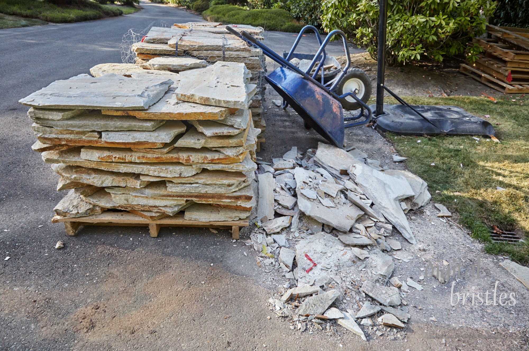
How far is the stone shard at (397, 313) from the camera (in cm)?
262.7
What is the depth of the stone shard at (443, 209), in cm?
385.4
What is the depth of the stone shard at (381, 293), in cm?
278.7
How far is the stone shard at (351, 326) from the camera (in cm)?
253.9
